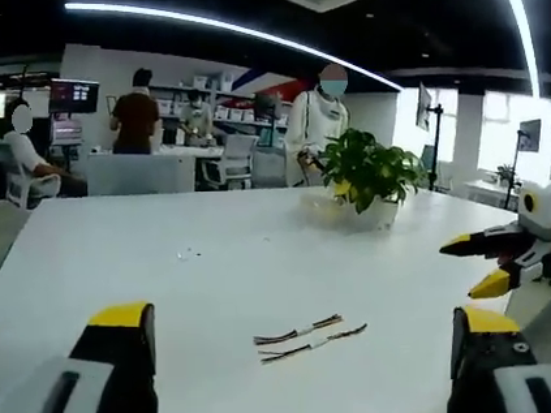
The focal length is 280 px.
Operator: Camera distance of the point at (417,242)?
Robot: about 789 mm
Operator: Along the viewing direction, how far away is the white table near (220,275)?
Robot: about 550 mm
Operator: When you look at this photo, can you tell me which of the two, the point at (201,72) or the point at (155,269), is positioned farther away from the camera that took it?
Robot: the point at (201,72)
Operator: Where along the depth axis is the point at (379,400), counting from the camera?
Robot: about 259 mm
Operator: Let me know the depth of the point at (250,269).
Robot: about 590 mm
